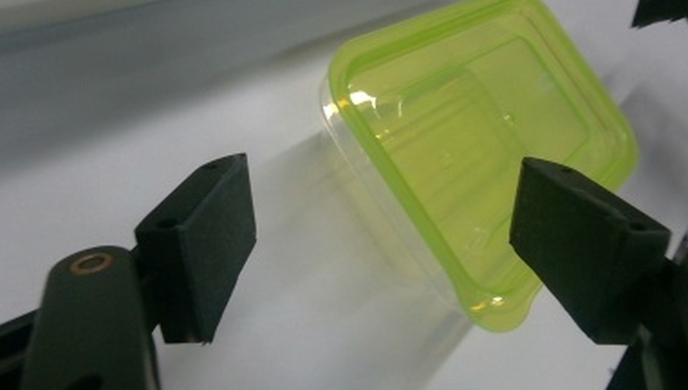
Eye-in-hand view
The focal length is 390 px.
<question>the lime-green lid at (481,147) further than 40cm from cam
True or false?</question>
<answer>false</answer>
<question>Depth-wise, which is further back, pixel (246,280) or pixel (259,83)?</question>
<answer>pixel (259,83)</answer>
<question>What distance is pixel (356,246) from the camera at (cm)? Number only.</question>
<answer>17</answer>
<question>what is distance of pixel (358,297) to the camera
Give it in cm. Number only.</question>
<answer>16</answer>
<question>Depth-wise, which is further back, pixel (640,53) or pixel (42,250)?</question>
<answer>pixel (640,53)</answer>
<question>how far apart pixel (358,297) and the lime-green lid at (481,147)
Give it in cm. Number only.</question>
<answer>11</answer>
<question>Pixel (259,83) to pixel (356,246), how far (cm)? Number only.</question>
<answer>8</answer>
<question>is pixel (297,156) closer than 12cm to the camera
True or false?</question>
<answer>false</answer>
